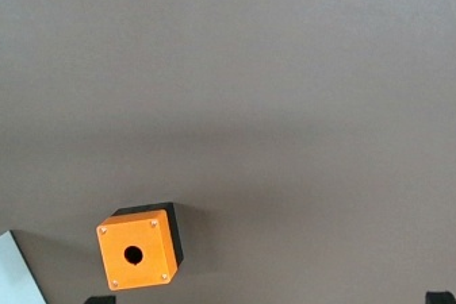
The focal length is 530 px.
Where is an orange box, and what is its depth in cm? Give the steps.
Location: (138, 238)
Edges: (102, 254), (179, 239)
Span in the image = √((179 − 102)² + (254 − 239)²) = 78 px
Actual span ≈ 8.7 cm
Distance from the camera = focal length × actual span ÷ span in the image = 530 × 8.7 ÷ 78 = 59.1 cm
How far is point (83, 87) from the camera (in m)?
0.63
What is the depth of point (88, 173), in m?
0.64
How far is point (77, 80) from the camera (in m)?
0.63
